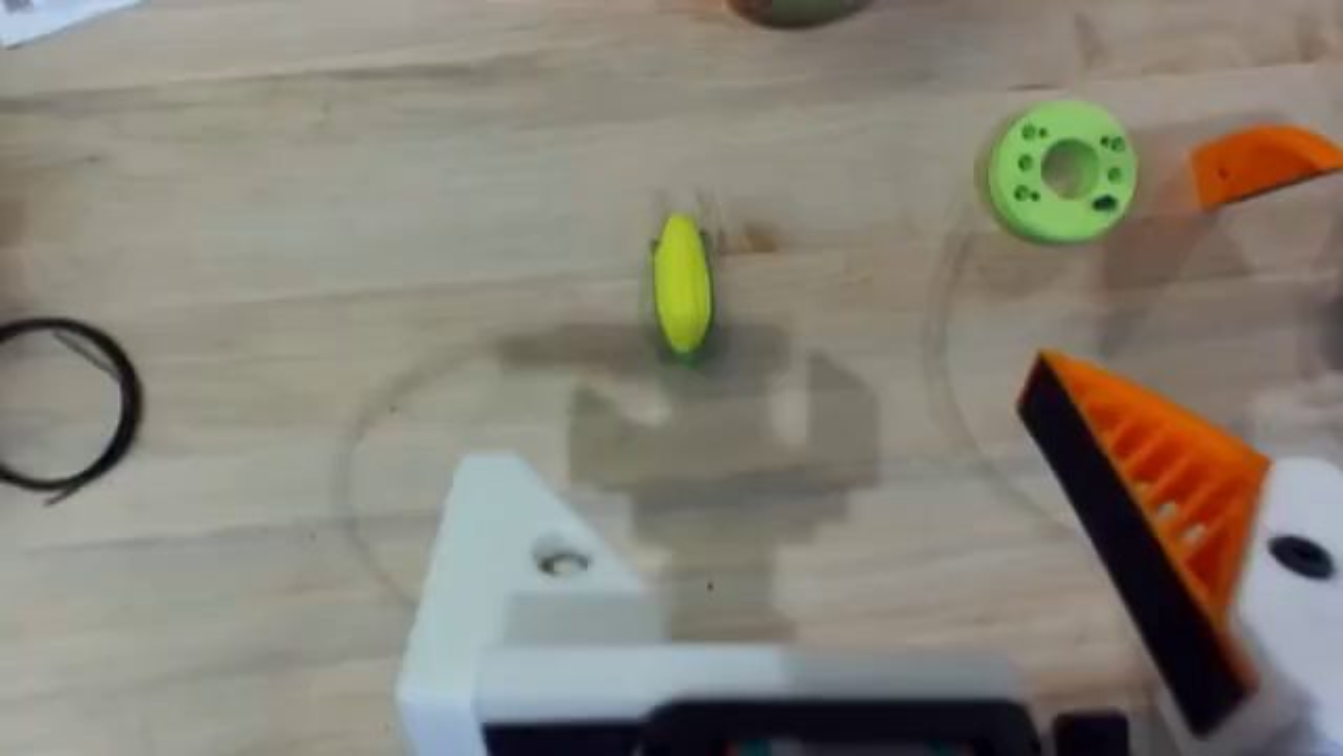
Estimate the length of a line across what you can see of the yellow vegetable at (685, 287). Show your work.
True size ≈ 3.7 cm
Edge pixels: (653, 287), (714, 287)
Apparent size = 714 − 653 = 61 px
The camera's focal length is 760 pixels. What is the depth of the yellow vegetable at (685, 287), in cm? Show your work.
Distance from the camera = focal length × true size / apparent size = 760 × 3.7 / 61 = 46.1 cm
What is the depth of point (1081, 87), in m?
0.53
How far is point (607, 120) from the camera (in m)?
0.51
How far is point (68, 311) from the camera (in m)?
0.47
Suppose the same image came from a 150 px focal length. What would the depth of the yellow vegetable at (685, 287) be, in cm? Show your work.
Distance from the camera = focal length × true size / apparent size = 150 × 3.7 / 61 = 9.1 cm
